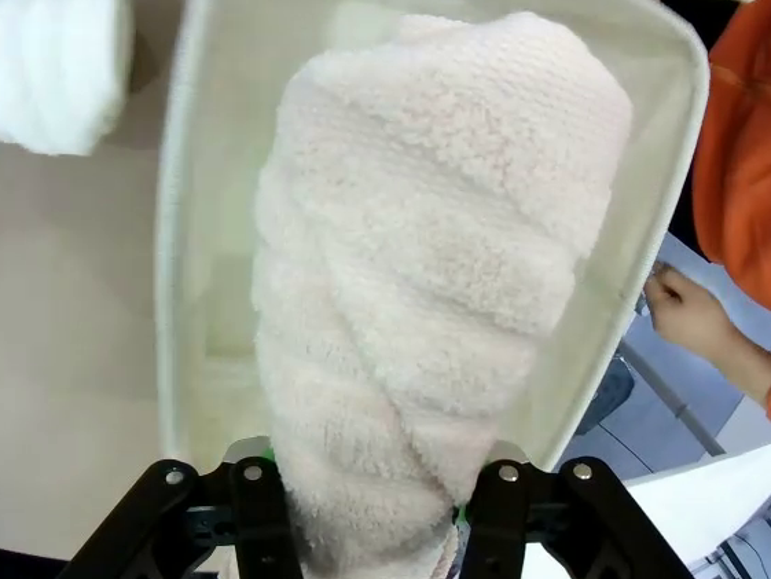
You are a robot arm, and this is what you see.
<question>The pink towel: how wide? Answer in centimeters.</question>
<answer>6.0</answer>
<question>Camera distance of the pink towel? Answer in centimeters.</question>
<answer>8.5</answer>
